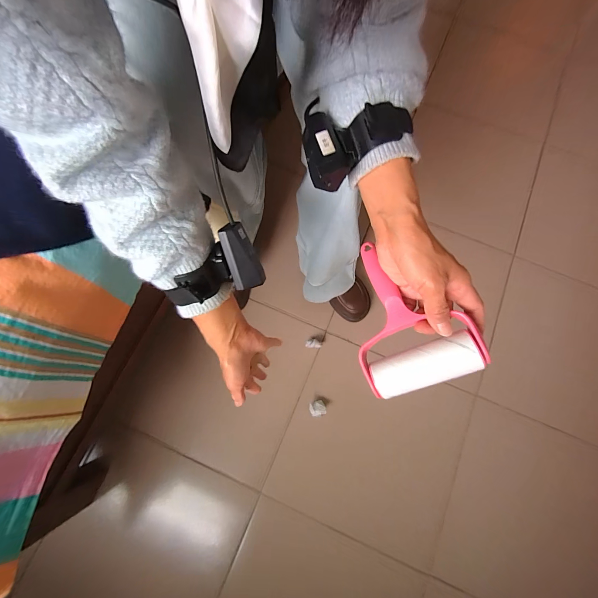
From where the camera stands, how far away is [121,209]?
0.226 metres

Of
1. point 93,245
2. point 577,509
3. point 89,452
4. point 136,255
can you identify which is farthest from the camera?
point 577,509

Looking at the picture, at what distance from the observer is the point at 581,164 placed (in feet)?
3.982

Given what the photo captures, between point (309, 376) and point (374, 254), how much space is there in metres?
0.456

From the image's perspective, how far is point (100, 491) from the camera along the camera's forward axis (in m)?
0.639

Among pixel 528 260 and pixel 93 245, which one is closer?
pixel 93 245

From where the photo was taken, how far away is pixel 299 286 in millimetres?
778

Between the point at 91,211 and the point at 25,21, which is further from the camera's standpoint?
the point at 91,211

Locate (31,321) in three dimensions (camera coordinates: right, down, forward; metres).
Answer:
(-0.275, 0.024, 0.288)

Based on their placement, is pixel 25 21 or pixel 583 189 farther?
pixel 583 189

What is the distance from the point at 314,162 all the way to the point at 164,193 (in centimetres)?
13.6

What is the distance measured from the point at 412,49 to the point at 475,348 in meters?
0.269

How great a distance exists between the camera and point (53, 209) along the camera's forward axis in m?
0.284

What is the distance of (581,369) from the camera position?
3.027 feet

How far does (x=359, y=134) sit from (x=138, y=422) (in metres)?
0.761

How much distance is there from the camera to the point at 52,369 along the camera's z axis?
32.1 centimetres

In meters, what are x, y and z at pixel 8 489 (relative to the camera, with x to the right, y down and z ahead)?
(-0.334, 0.219, 0.321)

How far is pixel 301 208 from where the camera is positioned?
1.728ft

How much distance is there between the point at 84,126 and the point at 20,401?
0.946 ft

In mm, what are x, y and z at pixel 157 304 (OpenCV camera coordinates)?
(-295, 11, 585)

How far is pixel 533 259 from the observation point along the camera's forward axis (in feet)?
4.048

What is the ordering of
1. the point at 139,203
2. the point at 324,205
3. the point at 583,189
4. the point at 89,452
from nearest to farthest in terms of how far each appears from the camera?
the point at 139,203 < the point at 324,205 < the point at 89,452 < the point at 583,189

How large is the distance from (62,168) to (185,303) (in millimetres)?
146
